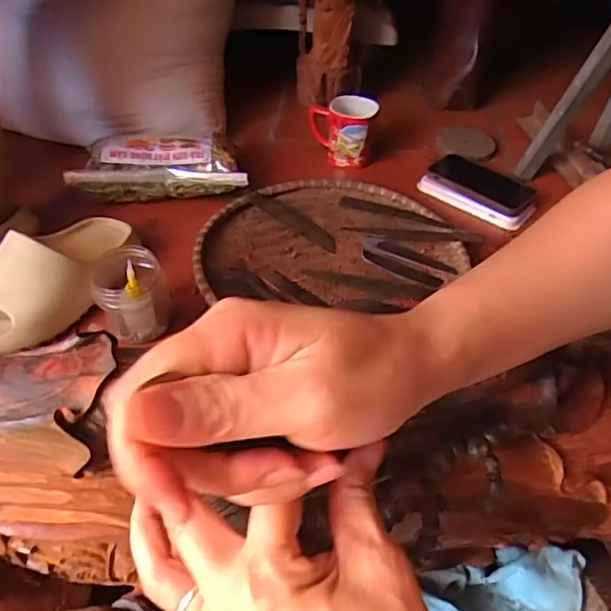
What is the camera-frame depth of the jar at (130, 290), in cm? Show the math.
Opposite edges: (112, 251), (156, 340)
Physical size across the line of sight ≈ 10.9 cm
Size in the image = √((156 - 112)² + (340 - 251)²) = 99 px
Focal length ≈ 560 px
Depth = focal length × physical size / size in the image = 560 × 10.9 / 99 = 61.7 cm
